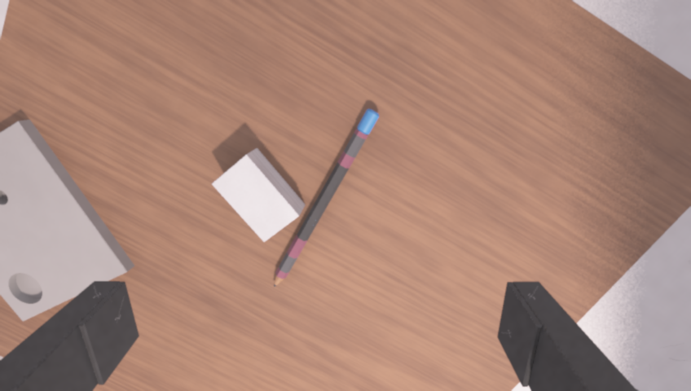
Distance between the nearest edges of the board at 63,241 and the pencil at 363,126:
10.8 cm
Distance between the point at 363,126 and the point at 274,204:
7.3 cm
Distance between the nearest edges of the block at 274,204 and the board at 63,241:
10.1 cm
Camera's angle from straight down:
19°
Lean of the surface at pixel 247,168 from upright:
90°
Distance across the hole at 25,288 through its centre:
2.7 cm
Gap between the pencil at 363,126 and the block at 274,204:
0.5 cm
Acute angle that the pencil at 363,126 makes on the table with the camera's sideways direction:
61°
